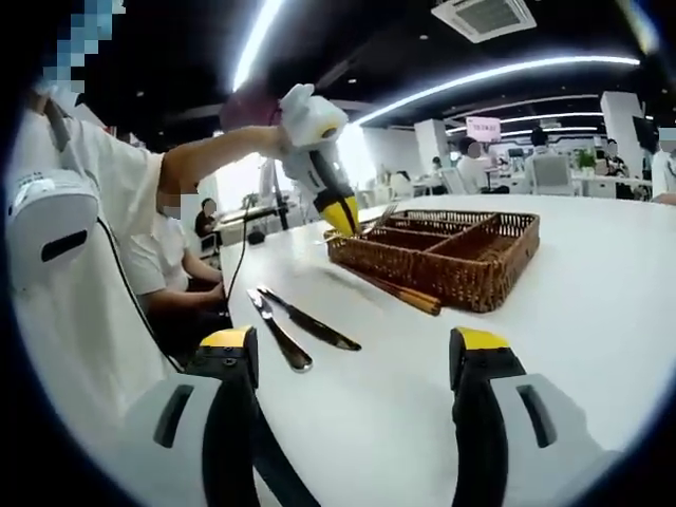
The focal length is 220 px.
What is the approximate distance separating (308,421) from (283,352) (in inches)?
3.36

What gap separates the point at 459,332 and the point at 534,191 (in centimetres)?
232.3

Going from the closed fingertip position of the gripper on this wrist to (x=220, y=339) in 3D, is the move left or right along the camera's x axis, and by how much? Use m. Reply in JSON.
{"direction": "left", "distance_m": 0.073}

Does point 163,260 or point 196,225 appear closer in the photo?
point 163,260

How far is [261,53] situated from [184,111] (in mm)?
1573

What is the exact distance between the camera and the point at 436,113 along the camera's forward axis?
440.6 centimetres

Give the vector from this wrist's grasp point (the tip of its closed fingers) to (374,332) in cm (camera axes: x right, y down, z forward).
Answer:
(1.3, 3.7, 7.2)

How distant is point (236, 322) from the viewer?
0.247 m

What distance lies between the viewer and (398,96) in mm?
3699

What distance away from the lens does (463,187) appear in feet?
6.405

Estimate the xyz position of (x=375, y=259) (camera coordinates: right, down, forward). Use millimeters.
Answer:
(37, 34, 314)

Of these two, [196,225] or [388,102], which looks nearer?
[196,225]

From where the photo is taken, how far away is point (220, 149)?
0.975 ft

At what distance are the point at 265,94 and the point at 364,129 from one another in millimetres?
4337

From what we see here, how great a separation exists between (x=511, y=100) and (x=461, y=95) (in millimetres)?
1188

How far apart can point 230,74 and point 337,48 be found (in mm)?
1451

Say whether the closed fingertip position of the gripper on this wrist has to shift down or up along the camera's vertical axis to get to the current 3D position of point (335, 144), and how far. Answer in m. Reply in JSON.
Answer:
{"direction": "up", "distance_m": 0.187}

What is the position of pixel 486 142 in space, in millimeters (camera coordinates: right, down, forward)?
(1866, -1273, 2445)

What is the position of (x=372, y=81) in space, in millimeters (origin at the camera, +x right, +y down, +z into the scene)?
(401, -2683, 3235)

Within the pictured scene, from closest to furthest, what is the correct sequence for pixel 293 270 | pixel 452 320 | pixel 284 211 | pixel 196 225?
pixel 452 320 → pixel 293 270 → pixel 284 211 → pixel 196 225

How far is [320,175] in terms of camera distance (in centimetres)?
28.5

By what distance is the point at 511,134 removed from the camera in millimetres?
3665

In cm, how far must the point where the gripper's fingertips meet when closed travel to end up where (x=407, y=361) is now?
6.1

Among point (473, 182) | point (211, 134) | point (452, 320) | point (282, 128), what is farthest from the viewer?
point (211, 134)

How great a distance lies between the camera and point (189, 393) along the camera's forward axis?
0.156ft

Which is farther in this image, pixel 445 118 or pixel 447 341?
pixel 445 118

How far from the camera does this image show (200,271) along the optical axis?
89.1 cm
